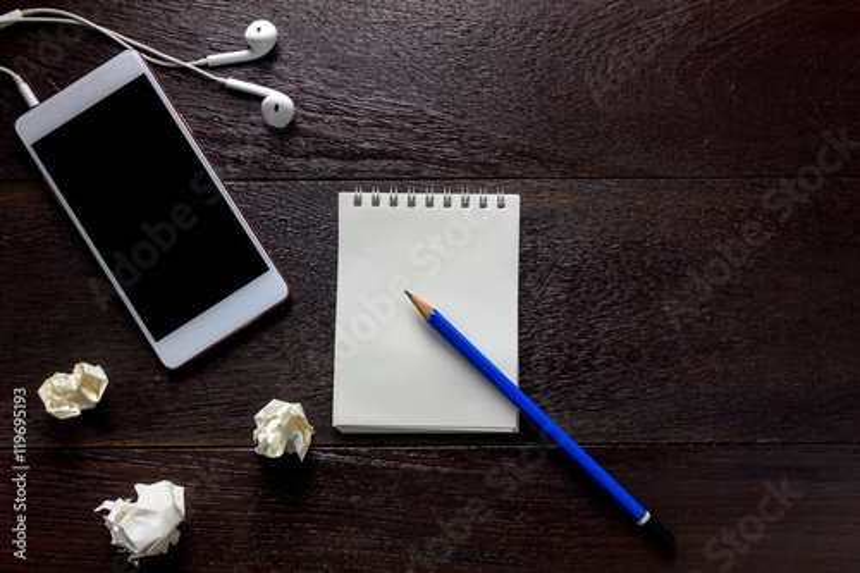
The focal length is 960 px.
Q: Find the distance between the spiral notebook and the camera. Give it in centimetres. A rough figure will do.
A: 48
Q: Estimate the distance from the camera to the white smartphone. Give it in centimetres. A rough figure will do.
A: 47
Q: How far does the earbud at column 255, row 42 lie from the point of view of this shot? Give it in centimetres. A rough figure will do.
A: 48
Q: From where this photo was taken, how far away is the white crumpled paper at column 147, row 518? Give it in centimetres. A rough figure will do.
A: 45
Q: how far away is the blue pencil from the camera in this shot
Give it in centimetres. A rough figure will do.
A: 47
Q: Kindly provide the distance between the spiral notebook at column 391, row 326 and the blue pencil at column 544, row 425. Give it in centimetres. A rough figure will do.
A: 9
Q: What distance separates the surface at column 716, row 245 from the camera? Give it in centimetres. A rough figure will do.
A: 49
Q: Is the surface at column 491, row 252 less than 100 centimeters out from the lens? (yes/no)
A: Yes
